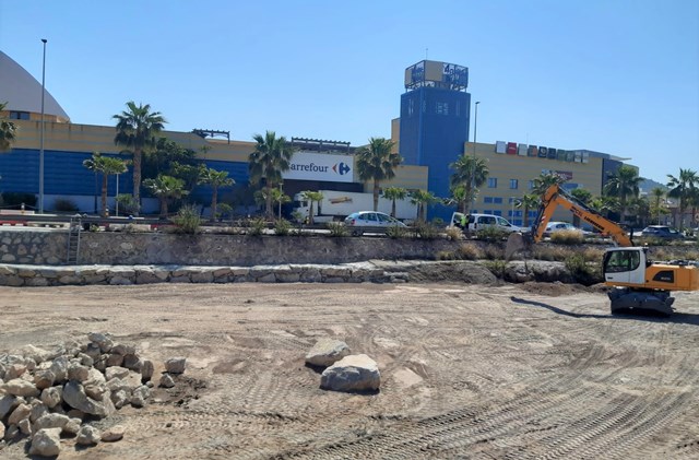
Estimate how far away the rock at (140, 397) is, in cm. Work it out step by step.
Edge pixels: (140, 386), (140, 407)
True span ~ 31.9 cm
Span in the image = 407 - 386 = 21 px
Focal length ~ 570 px
Distance from the camera = focal length * true span / span in the image = 570 * 31.9 / 21 = 865.9 cm
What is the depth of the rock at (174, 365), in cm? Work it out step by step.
Edge pixels: (164, 364), (186, 364)
True span ~ 37.2 cm
Span in the image = 186 - 164 = 22 px
Distance from the camera = focal length * true span / span in the image = 570 * 37.2 / 22 = 963.8 cm
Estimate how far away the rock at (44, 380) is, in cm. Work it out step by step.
Edge pixels: (33, 379), (55, 379)
True span ~ 28.8 cm
Span in the image = 55 - 33 = 22 px
Distance from the camera = focal length * true span / span in the image = 570 * 28.8 / 22 = 746.2 cm
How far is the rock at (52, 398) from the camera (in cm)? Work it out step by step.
Edge pixels: (51, 386), (51, 408)
True span ~ 28.5 cm
Span in the image = 408 - 386 = 22 px
Distance from the camera = focal length * true span / span in the image = 570 * 28.5 / 22 = 738.4 cm
